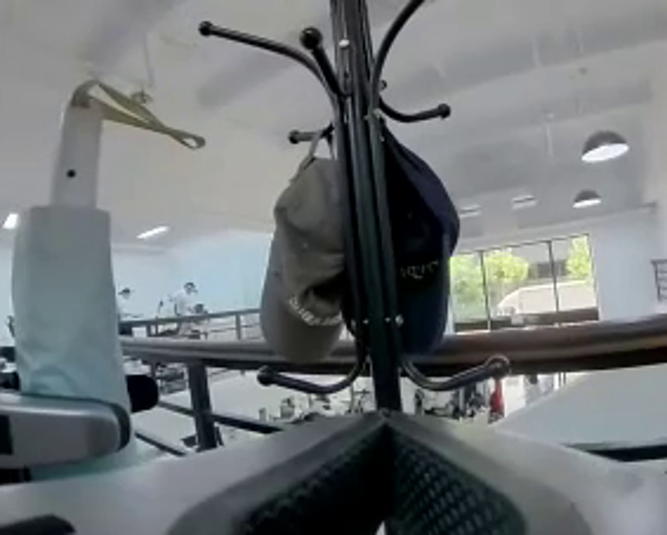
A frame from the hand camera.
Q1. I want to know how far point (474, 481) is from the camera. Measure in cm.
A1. 7

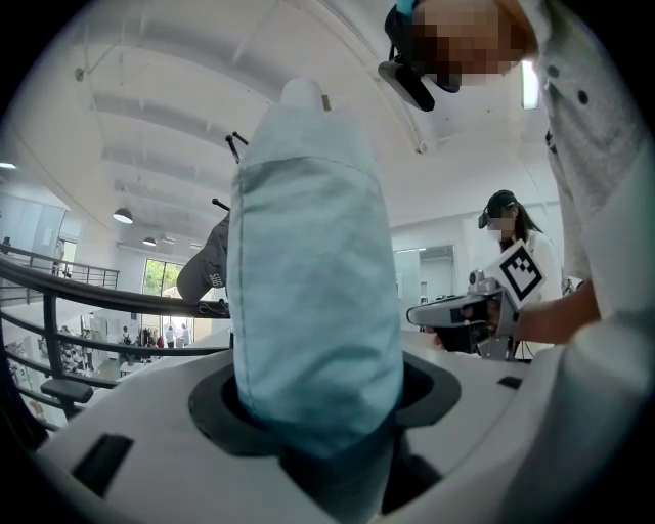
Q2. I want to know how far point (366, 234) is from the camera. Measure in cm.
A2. 7

